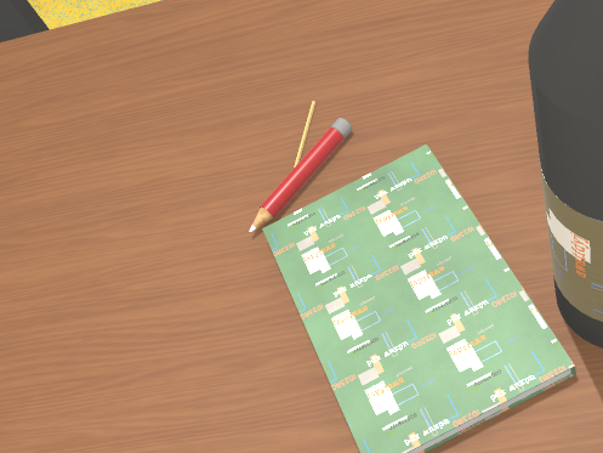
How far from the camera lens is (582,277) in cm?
45.6

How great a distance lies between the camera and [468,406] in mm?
511

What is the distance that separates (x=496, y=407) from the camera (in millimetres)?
512

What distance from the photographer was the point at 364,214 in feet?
2.018

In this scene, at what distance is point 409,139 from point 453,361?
20.7 centimetres

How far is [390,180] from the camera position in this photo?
2.050 feet

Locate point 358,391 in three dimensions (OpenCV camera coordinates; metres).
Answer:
(0.038, 0.110, 0.539)

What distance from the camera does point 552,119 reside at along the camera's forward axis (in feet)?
1.176

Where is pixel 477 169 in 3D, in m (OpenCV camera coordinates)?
(0.137, -0.044, 0.624)

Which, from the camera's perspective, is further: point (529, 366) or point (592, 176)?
point (529, 366)

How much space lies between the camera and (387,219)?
0.606 metres

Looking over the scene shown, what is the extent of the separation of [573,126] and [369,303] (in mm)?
255

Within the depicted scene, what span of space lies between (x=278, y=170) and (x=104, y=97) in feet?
0.746

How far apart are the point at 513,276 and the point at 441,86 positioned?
7.99 inches

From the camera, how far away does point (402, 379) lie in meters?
0.534
